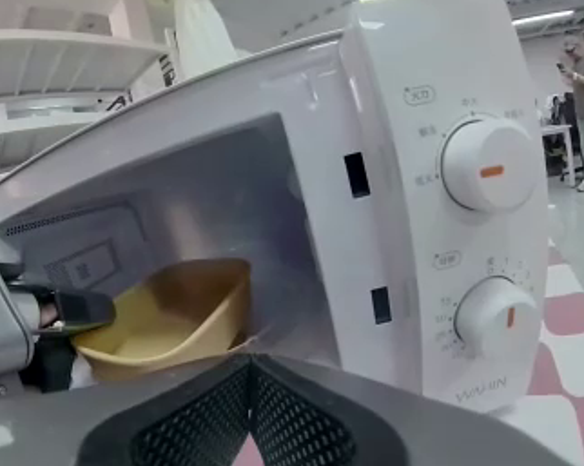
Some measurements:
Locate the container with one point.
[165, 310]
